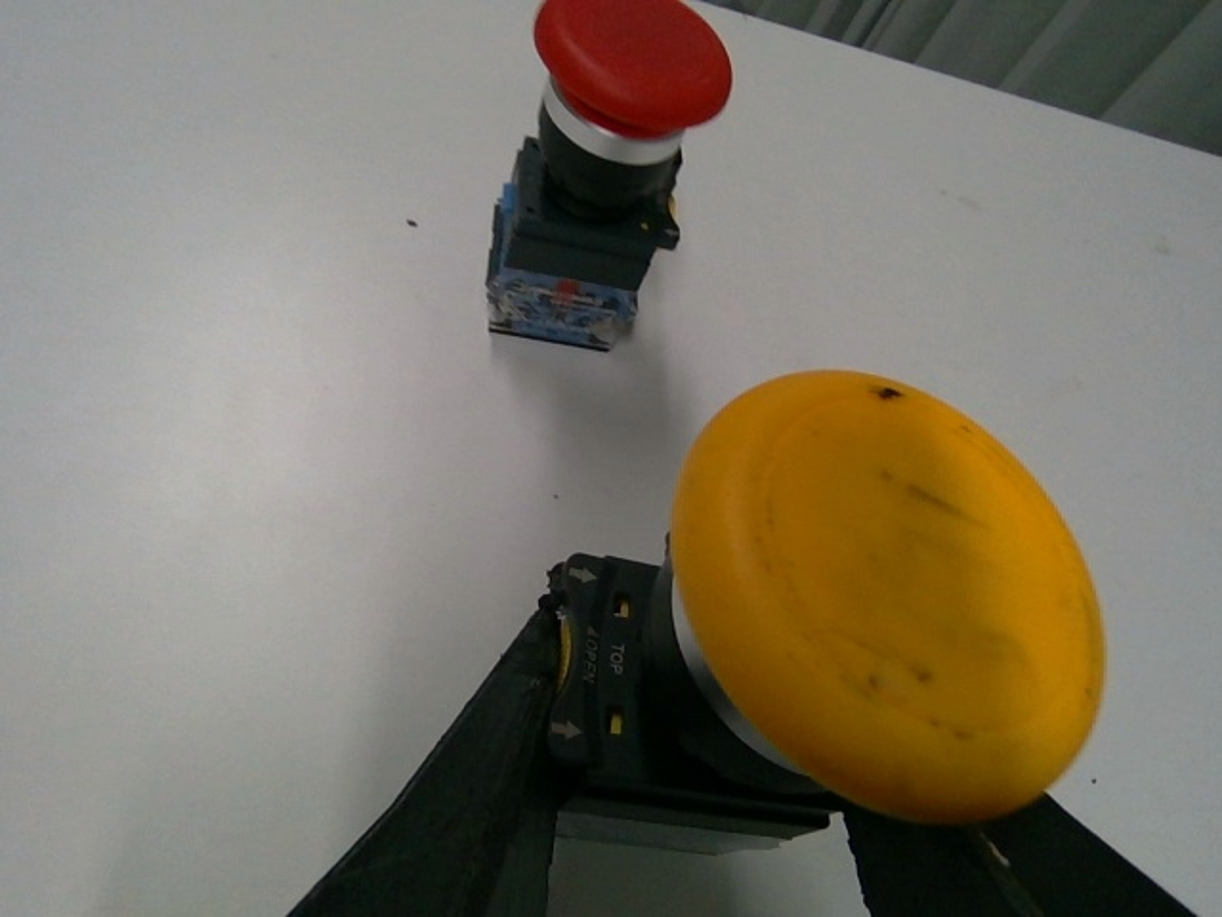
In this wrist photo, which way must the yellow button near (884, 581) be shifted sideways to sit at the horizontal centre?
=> left
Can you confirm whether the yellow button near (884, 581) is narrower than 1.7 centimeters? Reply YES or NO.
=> NO.
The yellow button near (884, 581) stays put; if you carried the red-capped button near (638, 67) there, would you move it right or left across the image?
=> right
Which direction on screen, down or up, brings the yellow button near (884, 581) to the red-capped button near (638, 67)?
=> up
